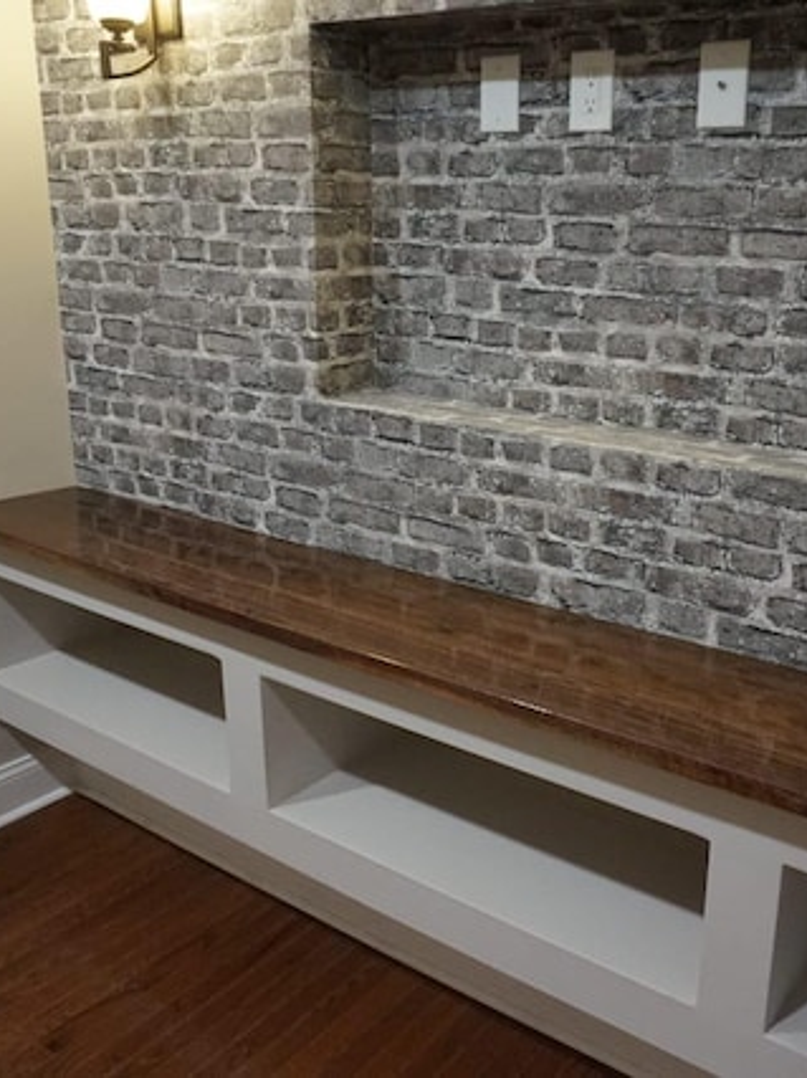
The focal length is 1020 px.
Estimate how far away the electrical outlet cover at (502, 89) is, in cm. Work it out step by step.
Edges: (500, 55), (500, 134)
Physical size ~ 16.7 cm
Size in the image = 134 - 55 = 79 px
Distance from the camera = focal length * physical size / size in the image = 1020 * 16.7 / 79 = 215.6 cm
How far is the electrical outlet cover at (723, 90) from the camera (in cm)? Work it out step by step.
Edges: (725, 40), (720, 129)
Physical size ~ 16.5 cm
Size in the image = sqrt((725 - 720)**2 + (129 - 40)**2) = 89 px
Distance from the camera = focal length * physical size / size in the image = 1020 * 16.5 / 89 = 189.1 cm
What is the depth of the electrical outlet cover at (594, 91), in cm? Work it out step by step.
Edges: (592, 50), (590, 133)
Physical size ~ 16.5 cm
Size in the image = sqrt((592 - 590)**2 + (133 - 50)**2) = 83 px
Distance from the camera = focal length * physical size / size in the image = 1020 * 16.5 / 83 = 202.8 cm
